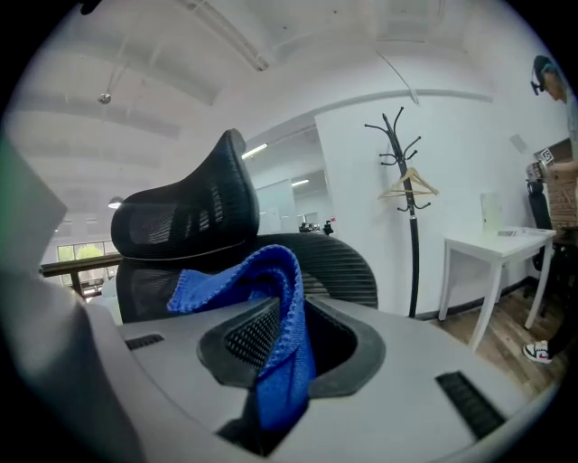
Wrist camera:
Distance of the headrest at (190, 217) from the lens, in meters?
0.154 meters.
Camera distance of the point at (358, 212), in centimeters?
105.9 centimeters.
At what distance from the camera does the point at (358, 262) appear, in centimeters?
11.0 centimeters.
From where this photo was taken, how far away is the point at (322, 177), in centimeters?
318.7 centimeters.
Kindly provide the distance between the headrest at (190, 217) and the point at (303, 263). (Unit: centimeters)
15.5 centimeters.
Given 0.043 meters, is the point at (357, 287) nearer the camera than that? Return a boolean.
False
